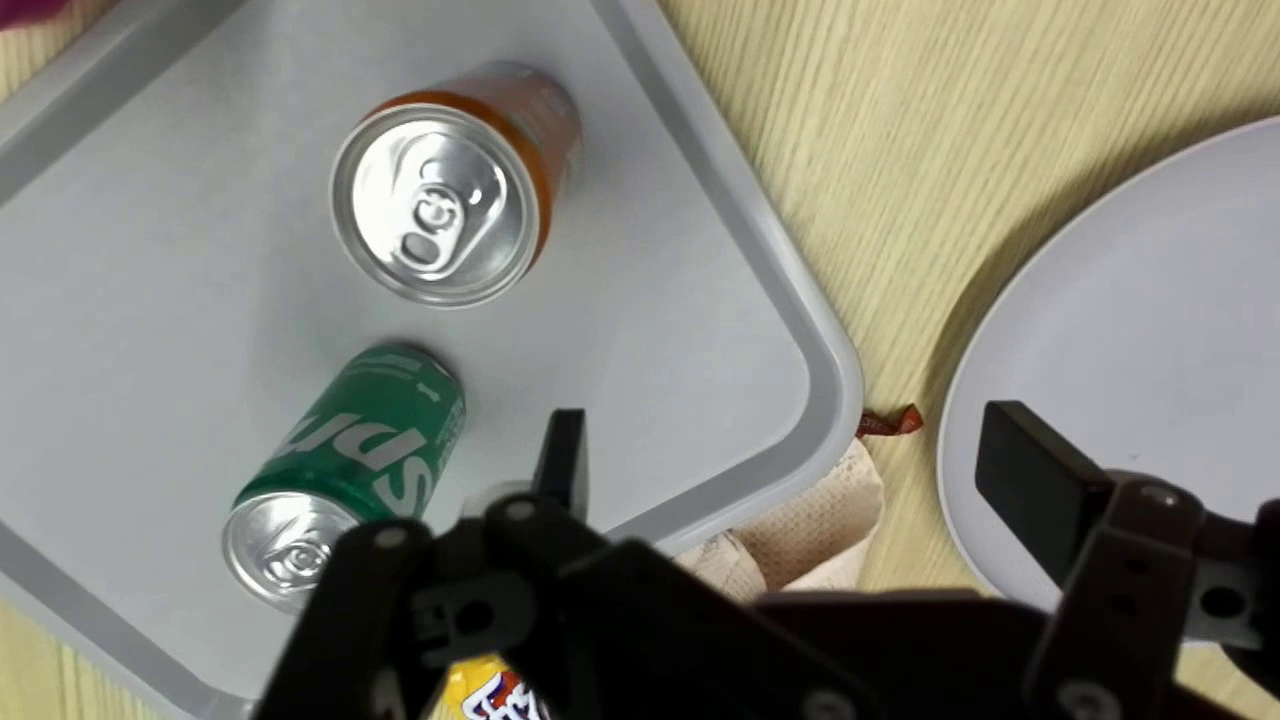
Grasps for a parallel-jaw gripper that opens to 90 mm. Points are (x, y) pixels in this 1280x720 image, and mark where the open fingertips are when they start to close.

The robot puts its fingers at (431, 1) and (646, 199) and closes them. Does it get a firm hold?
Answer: No

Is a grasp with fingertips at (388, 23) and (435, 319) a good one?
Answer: Yes

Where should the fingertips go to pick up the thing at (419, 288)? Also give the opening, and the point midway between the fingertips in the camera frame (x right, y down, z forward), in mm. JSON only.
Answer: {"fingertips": [[360, 78], [557, 277]], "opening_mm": 77, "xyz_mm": [-53, -49, 212]}

